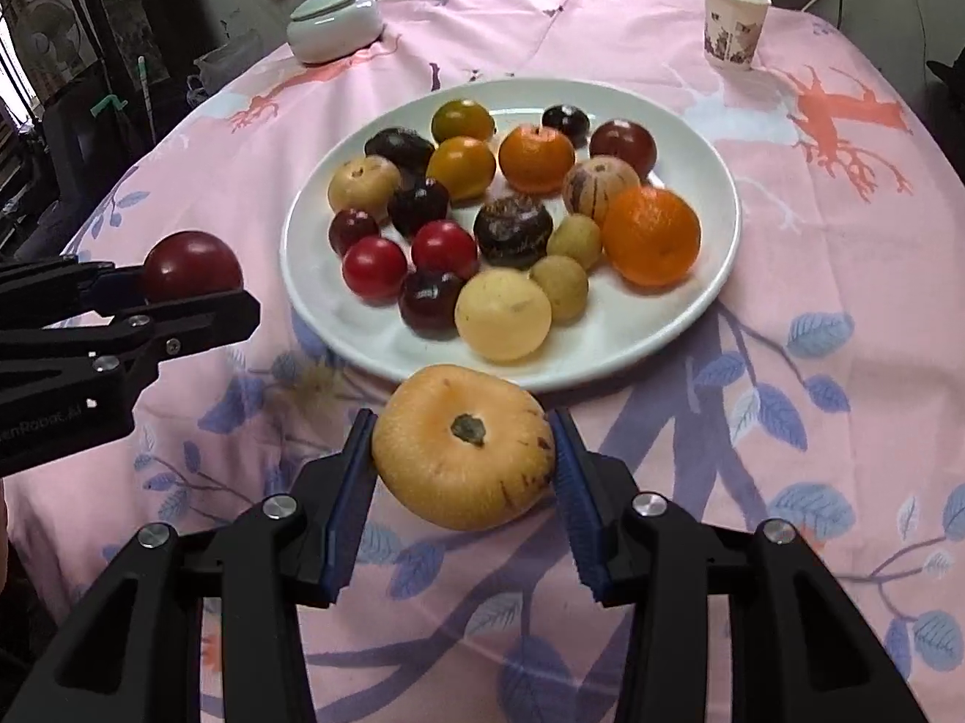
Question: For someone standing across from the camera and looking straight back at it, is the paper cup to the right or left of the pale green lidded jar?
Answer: left

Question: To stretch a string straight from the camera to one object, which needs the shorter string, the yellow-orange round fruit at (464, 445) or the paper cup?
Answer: the yellow-orange round fruit

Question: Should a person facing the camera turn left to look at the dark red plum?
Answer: no

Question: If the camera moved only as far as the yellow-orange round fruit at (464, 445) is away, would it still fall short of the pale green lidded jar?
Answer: yes

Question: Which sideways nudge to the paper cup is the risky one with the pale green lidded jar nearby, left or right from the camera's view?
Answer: left

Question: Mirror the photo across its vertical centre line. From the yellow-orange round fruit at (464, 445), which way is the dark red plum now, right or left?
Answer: right

